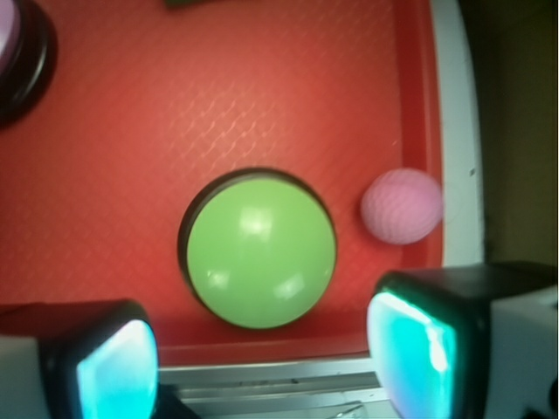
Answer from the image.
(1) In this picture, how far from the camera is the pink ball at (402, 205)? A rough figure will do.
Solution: 14 cm
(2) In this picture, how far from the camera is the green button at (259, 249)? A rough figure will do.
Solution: 14 cm
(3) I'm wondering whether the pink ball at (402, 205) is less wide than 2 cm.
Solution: no
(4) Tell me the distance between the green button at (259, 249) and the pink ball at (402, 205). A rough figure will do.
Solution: 7 cm
